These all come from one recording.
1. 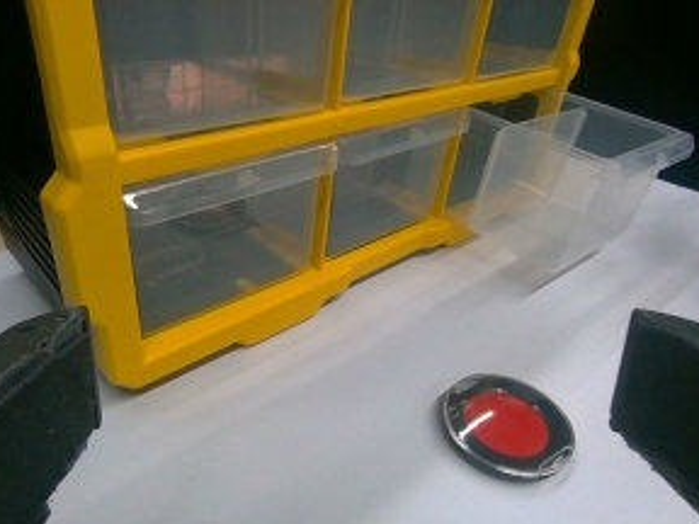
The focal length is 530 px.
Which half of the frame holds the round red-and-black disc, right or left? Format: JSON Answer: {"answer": "right"}
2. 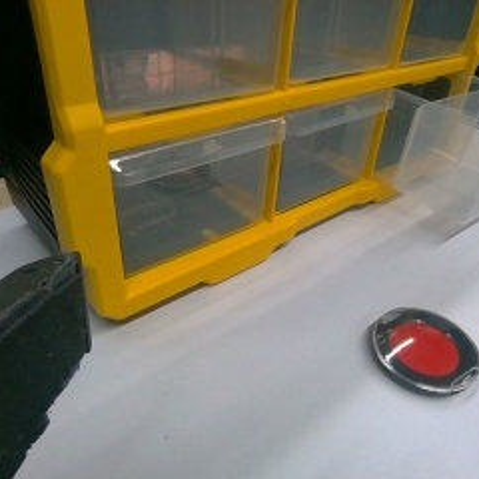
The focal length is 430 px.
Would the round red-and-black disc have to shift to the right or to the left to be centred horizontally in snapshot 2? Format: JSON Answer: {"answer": "left"}
